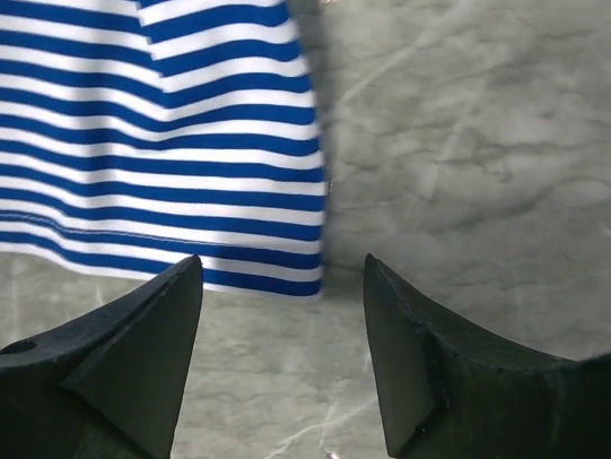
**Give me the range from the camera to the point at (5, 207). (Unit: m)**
0.182 m from the camera.

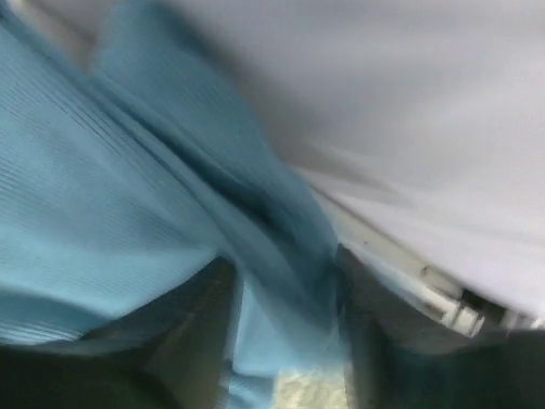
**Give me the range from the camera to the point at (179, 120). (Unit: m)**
0.131 m from the camera.

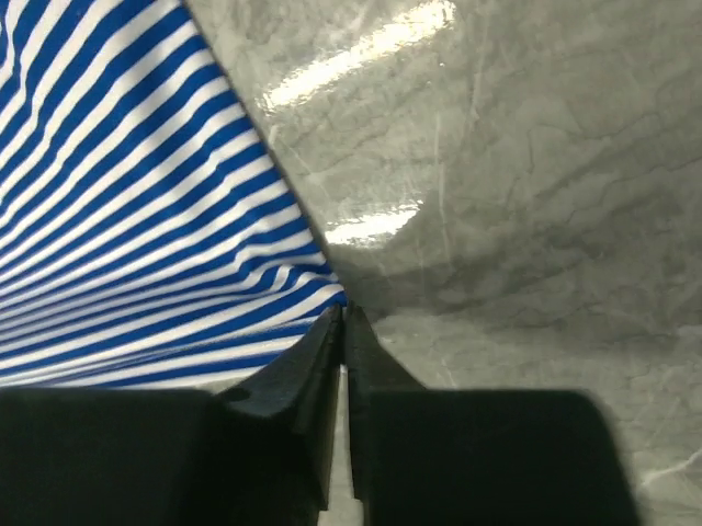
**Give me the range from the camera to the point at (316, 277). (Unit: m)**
0.164 m from the camera.

